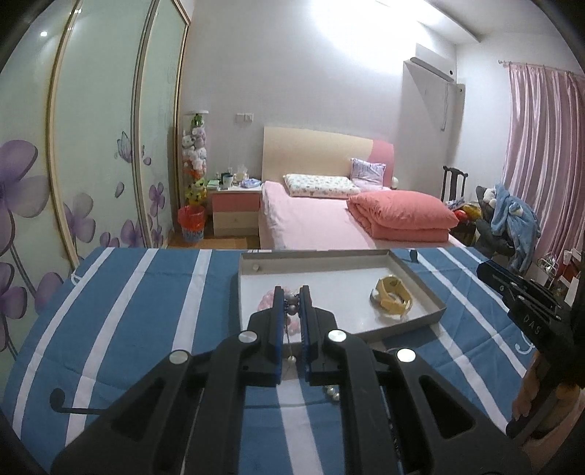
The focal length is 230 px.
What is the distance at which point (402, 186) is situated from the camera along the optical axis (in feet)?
8.45

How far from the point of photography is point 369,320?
323mm

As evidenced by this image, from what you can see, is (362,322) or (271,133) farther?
(271,133)

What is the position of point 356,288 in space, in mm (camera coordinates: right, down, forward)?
(119, 92, 397)

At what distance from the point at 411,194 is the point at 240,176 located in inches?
59.54

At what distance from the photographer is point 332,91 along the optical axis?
1957 millimetres

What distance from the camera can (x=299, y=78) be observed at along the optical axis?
1851 millimetres

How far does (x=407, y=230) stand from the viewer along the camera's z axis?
4.229 feet

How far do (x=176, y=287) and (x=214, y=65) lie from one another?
7.435ft

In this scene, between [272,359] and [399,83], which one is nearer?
[272,359]

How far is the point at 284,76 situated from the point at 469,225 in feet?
8.36

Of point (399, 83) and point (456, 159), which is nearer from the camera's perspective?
point (399, 83)

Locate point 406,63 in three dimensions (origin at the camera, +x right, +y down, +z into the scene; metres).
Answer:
(1.407, -2.155, 1.867)

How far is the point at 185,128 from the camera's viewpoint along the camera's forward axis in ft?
5.75

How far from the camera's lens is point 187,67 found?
5.148 ft

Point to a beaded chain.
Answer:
(291, 311)

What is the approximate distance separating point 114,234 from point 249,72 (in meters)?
1.87

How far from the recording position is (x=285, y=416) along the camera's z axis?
0.18 meters
